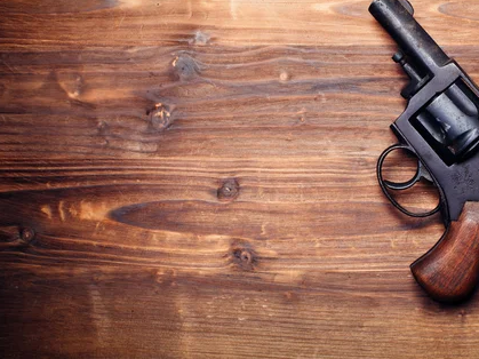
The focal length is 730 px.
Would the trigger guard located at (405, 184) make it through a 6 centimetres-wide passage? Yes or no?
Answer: Yes.
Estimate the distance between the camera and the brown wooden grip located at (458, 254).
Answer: About 41.7 centimetres.
